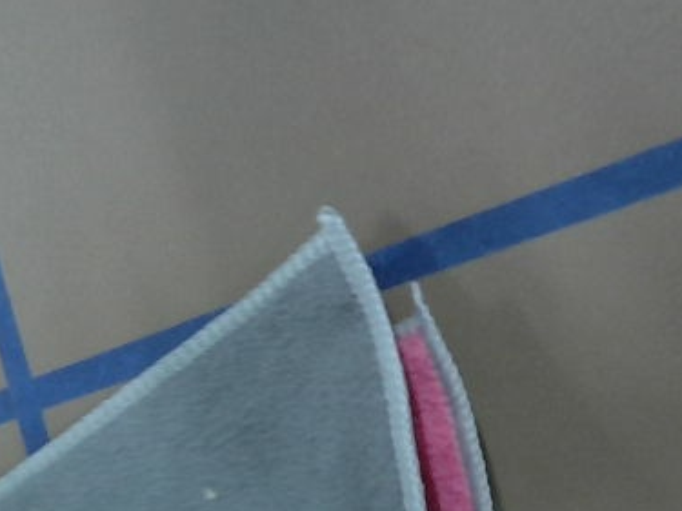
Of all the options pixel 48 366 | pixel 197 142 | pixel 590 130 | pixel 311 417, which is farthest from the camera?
pixel 48 366

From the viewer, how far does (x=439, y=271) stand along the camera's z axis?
204mm

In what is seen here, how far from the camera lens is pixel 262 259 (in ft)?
0.73

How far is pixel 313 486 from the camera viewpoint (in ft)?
0.69

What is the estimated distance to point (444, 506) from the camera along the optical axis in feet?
0.63

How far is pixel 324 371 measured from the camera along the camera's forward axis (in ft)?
0.68

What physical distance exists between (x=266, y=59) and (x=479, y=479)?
12.0 centimetres

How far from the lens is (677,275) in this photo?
18.1cm

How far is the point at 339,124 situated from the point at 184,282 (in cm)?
6.3

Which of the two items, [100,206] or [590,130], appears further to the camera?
[100,206]

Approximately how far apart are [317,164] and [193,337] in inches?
2.28

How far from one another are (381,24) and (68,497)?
0.524 feet

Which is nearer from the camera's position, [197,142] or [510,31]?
[510,31]

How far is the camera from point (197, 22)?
23.1 cm

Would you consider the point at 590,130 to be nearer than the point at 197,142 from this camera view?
Yes

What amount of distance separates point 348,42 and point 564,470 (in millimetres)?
117

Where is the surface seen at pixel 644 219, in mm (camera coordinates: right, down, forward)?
(67, -8, 183)

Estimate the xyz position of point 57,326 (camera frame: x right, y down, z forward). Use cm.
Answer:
(-8.4, 2.1, 25.4)

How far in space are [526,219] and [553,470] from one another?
0.193ft

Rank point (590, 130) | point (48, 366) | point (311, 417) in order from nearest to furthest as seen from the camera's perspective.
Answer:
1. point (590, 130)
2. point (311, 417)
3. point (48, 366)

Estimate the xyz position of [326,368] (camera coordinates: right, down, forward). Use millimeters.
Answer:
(-4, 28, 207)

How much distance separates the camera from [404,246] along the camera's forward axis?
8.15 inches

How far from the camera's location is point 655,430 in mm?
183
